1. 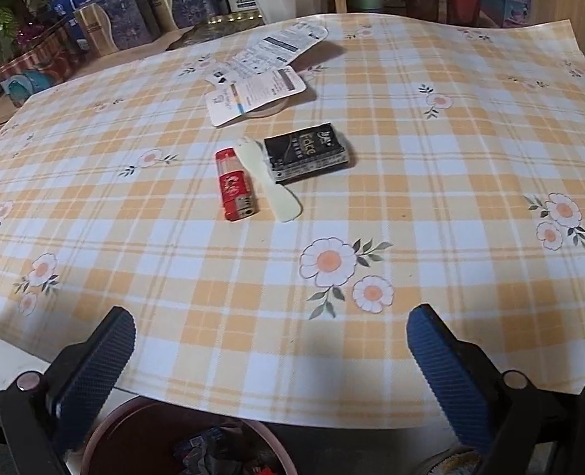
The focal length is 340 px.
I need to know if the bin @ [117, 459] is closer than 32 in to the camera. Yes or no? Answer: Yes.
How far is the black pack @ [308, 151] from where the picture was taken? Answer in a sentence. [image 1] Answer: Seen from the camera, the black pack @ [308, 151] lies at a depth of 11.0 in.
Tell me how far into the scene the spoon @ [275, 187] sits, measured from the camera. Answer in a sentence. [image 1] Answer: Measured from the camera, the spoon @ [275, 187] is 11.1 in away.
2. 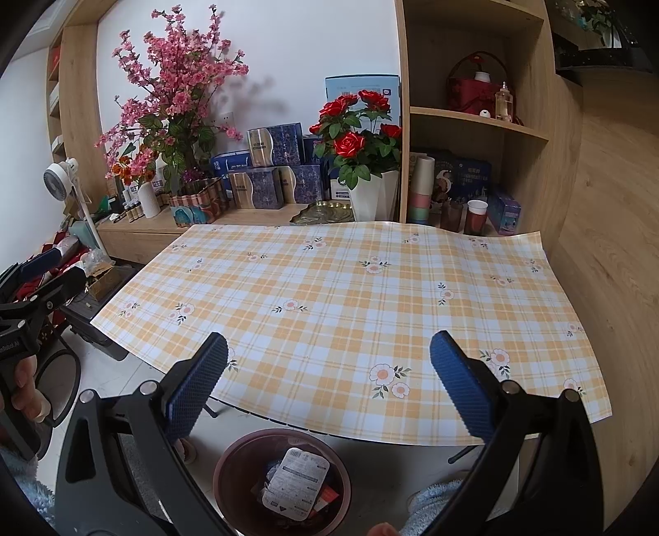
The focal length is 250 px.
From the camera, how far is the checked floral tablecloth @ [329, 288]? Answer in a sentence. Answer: The camera is separated from the checked floral tablecloth @ [329, 288] by 20.8 in.
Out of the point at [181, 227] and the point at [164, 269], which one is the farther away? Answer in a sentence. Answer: Of the two, the point at [181, 227] and the point at [164, 269], the farther is the point at [181, 227].
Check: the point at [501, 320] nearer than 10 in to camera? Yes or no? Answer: No.
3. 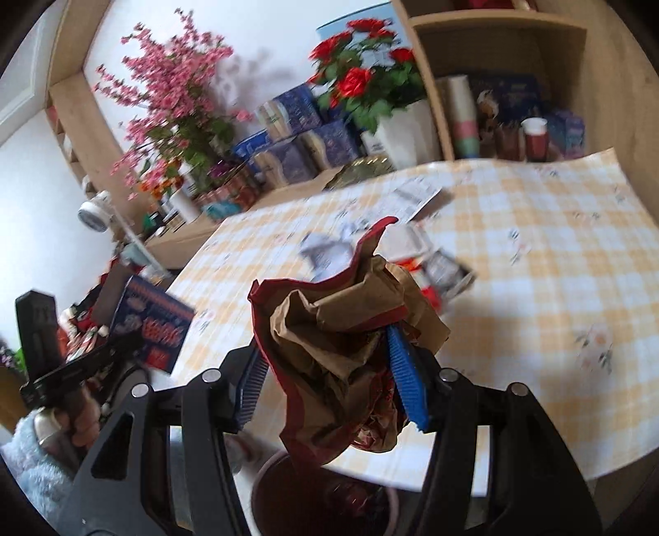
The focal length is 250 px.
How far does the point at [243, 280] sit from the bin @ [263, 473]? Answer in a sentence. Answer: The Euclidean distance from the bin @ [263, 473] to the point at [243, 280] measures 15.2 in.
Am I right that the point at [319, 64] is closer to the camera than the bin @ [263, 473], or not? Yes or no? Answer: No.
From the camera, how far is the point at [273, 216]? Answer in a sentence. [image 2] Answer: From where the picture was taken, the point at [273, 216] is about 36.7 in away.
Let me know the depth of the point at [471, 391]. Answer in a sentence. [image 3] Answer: The distance between the lens and the point at [471, 391] is 2.4 in.
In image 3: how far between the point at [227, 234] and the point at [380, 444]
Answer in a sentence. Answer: In the real scene, the point at [227, 234] and the point at [380, 444] are separated by 29.6 in, point to point.
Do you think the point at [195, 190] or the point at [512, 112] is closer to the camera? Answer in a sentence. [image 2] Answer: The point at [195, 190] and the point at [512, 112] differ in depth, and the closer of them is the point at [512, 112].
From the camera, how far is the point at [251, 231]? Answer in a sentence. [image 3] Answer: The z-distance from the camera to the point at [251, 231] is 26.5 in.
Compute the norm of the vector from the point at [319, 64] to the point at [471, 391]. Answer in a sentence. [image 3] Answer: The straight-line distance between the point at [319, 64] and the point at [471, 391] is 24.7 in.
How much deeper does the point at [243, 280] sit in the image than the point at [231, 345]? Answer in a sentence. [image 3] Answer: The additional distance from the camera to the point at [243, 280], beyond the point at [231, 345], is 4.9 in.
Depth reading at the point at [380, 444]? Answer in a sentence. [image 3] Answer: The distance between the lens and the point at [380, 444] is 4.2 in.
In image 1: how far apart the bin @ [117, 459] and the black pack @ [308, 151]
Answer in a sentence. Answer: Going straight from the bin @ [117, 459] to the black pack @ [308, 151] covers 16.9 in.
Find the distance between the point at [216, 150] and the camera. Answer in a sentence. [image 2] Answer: The camera's distance to the point at [216, 150] comes out to 44.1 in.
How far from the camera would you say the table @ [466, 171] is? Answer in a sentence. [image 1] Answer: By my estimate, the table @ [466, 171] is 10.4 in from the camera.
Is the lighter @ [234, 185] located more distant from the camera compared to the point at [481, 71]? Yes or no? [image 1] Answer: No.
